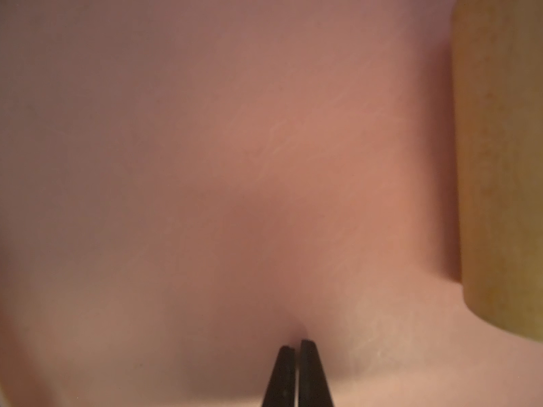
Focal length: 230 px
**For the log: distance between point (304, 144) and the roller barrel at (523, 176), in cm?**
6.4

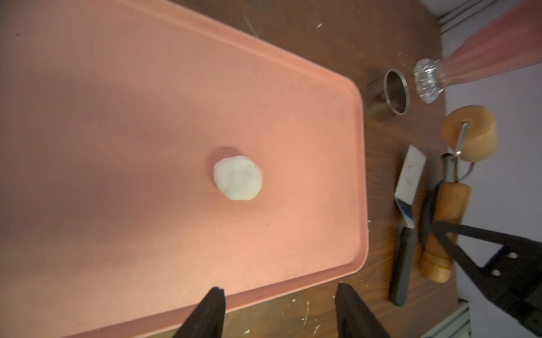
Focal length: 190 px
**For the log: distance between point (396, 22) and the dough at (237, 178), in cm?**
48.1

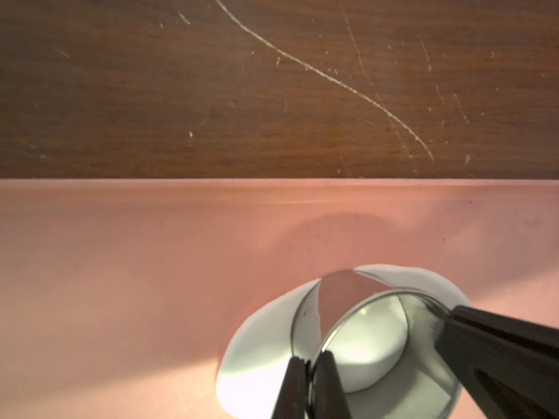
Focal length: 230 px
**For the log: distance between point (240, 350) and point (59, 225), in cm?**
8.9

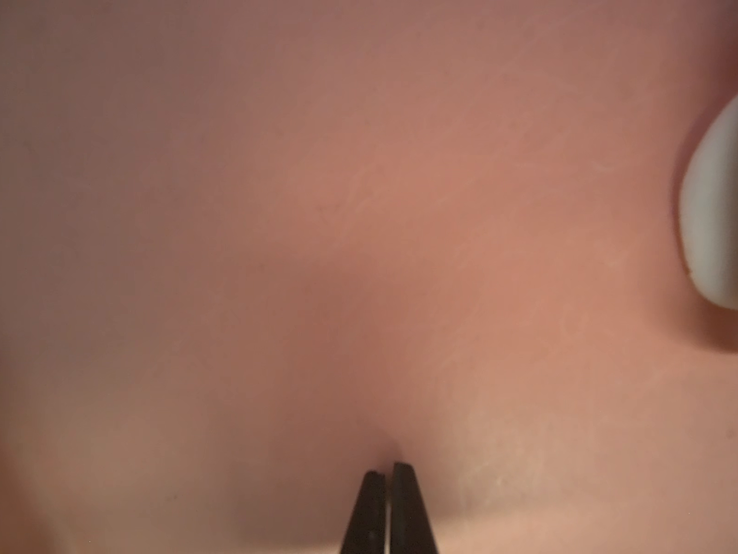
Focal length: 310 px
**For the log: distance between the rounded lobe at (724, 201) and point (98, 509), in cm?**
20.7

